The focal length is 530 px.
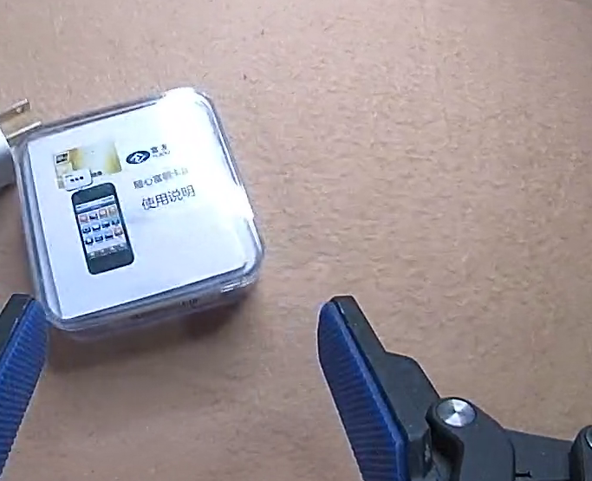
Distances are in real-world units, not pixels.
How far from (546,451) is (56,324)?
0.422 feet

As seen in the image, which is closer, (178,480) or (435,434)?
(435,434)

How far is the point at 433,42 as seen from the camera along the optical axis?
0.23 meters

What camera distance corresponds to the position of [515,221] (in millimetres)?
202

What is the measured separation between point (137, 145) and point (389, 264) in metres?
0.10

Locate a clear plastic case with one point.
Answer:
(142, 211)

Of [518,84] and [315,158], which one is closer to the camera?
[315,158]

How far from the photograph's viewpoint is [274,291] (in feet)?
0.59

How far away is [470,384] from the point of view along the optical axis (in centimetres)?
17.9

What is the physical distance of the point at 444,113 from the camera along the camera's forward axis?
0.21 m

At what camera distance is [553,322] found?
0.625ft

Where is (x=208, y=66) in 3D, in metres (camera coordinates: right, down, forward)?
(-0.034, -0.070, 0.206)

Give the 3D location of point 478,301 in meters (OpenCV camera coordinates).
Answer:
(0.068, 0.023, 0.189)

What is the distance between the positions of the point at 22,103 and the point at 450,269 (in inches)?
6.98

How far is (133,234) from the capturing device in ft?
0.50

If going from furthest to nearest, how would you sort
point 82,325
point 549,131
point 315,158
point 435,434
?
point 549,131 → point 315,158 → point 82,325 → point 435,434

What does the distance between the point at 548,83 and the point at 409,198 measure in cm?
10.3

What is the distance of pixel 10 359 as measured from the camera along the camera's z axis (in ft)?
0.29
